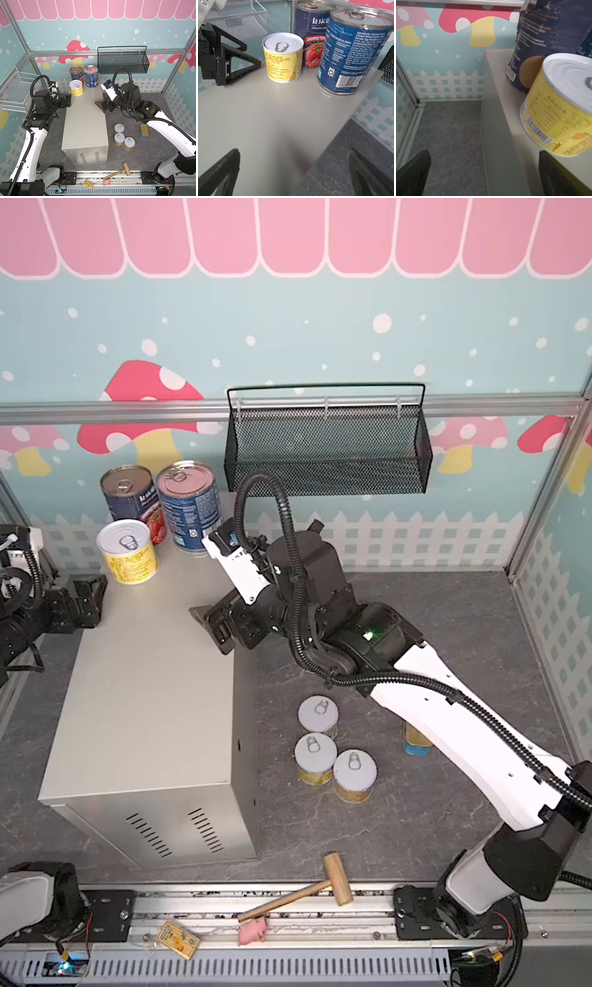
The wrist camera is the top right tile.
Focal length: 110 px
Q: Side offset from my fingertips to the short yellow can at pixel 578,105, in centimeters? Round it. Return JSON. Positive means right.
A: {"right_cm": 6}
